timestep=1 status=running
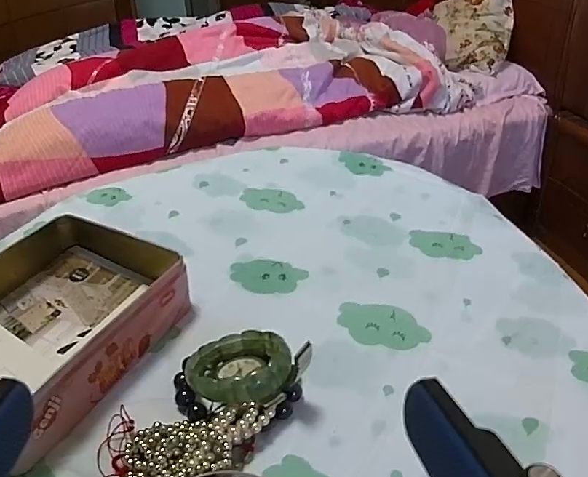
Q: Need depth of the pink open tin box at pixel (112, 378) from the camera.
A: 26.7 cm
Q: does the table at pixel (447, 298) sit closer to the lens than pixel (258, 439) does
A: No
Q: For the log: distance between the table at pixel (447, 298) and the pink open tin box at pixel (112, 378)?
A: 26.0 cm
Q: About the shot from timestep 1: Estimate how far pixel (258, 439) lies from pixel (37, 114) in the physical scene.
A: 92.2 cm
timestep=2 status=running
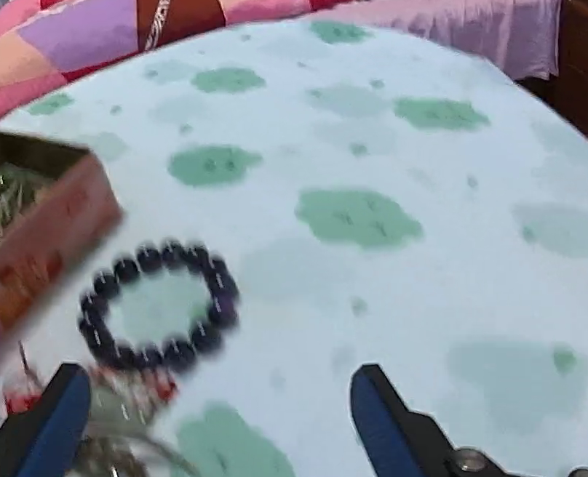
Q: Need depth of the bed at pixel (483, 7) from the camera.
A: 97.7 cm
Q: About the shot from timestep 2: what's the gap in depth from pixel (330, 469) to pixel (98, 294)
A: 6.3 cm
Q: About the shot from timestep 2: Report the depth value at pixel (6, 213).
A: 25.5 cm
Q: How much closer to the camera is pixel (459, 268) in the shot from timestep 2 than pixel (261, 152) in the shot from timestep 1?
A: 35.5 cm
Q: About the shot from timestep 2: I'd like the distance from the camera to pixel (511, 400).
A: 16.1 cm
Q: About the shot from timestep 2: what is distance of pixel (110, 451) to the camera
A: 16.0 cm
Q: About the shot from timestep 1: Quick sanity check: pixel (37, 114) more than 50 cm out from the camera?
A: Yes
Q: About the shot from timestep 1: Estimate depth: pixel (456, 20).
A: 147.1 cm
